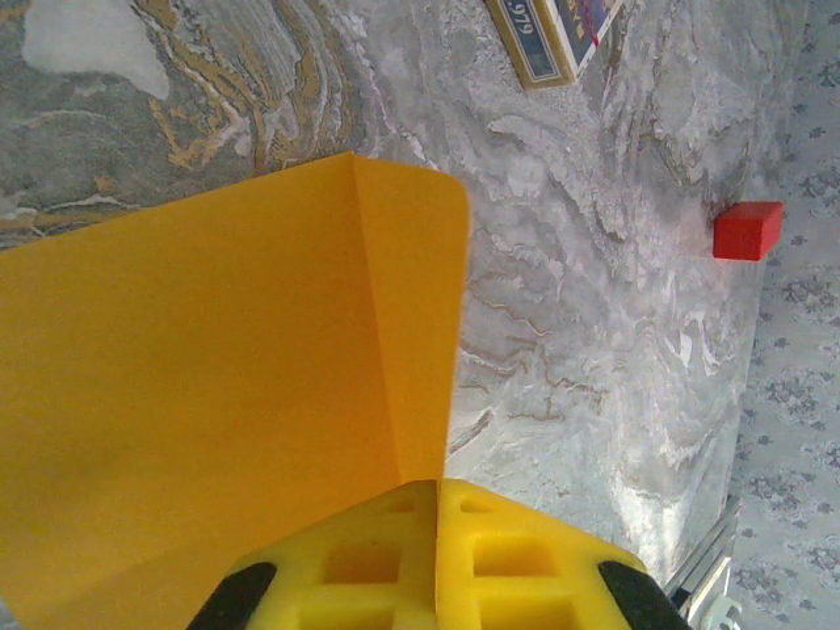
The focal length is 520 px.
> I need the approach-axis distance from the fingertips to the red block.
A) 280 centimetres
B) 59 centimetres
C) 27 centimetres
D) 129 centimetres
C
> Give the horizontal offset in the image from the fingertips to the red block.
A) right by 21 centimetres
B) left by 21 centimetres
A
